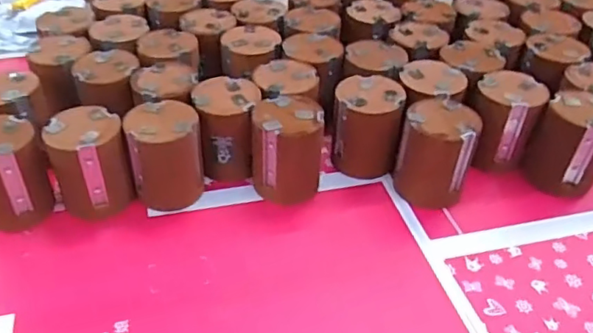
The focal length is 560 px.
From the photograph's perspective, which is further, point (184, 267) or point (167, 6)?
point (167, 6)

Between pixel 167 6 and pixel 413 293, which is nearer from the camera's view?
pixel 413 293

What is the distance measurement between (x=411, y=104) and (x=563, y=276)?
9.33 inches

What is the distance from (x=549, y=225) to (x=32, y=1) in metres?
0.86

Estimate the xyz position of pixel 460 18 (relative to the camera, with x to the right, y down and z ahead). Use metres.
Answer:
(0.227, -0.206, 0.803)

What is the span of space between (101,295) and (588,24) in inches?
27.96

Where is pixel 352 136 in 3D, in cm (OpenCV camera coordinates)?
(6.3, -3.4, 64.3)

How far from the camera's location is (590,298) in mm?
553

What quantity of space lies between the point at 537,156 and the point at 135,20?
535mm

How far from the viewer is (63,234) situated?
0.59 meters

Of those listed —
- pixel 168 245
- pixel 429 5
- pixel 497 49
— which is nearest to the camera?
pixel 168 245

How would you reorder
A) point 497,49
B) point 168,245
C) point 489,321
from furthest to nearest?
point 497,49 > point 168,245 > point 489,321

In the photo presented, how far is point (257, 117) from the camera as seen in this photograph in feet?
1.99

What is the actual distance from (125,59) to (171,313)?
12.52 inches

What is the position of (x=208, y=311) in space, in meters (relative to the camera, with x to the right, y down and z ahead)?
(-0.084, 0.138, 0.523)

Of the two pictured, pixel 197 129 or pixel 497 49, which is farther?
pixel 497 49

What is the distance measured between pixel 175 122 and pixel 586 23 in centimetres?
57.8

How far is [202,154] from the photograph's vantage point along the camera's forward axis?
0.63 m

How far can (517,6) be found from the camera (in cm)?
82.3

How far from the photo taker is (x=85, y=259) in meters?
0.57

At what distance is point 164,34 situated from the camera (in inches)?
28.48

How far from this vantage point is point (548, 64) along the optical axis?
713mm

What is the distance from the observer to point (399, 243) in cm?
60.1
